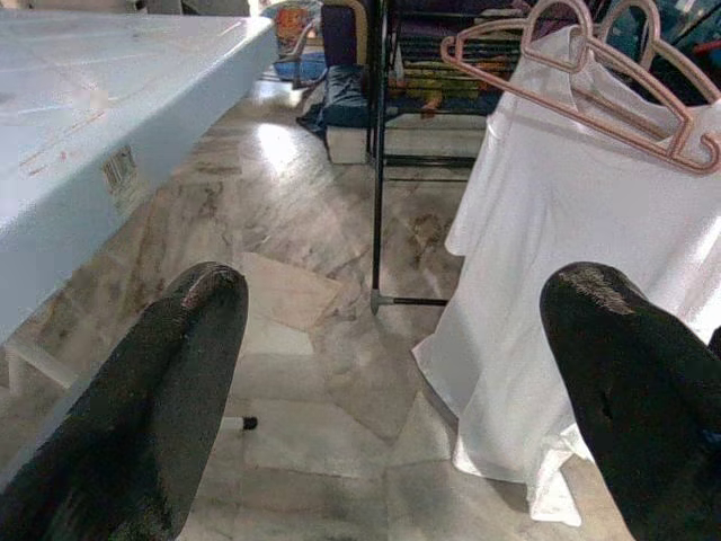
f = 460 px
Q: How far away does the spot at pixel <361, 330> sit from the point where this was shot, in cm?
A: 115.6
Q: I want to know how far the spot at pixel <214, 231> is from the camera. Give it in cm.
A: 145.7
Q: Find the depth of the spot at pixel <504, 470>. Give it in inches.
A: 32.7
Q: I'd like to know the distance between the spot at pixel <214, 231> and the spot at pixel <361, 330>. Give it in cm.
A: 62.0
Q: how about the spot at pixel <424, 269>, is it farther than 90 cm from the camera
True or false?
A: True
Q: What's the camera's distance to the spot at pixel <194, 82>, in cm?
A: 35.5
